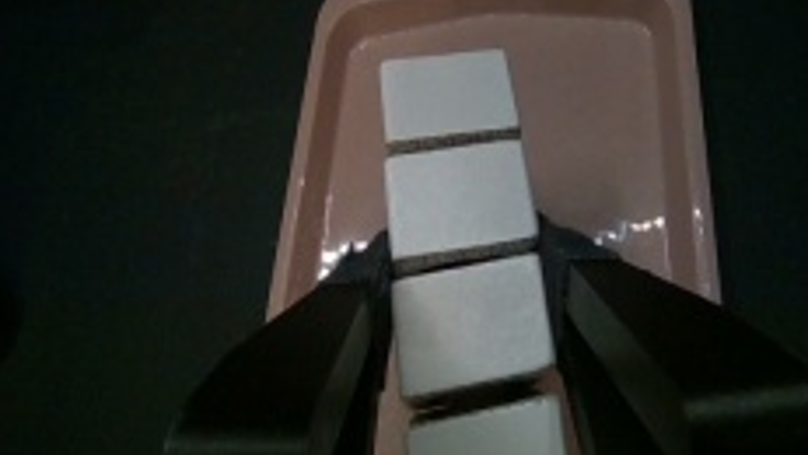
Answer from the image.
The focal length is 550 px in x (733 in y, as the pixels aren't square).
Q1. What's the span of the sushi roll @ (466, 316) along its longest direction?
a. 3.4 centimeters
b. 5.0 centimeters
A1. a. 3.4 centimeters

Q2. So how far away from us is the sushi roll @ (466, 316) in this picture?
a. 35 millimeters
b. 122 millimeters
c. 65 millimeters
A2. b. 122 millimeters

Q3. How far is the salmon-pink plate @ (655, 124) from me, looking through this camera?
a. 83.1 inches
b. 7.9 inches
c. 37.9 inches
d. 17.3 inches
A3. b. 7.9 inches

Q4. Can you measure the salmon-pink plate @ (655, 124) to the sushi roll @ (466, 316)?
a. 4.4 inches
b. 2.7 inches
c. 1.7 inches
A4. a. 4.4 inches

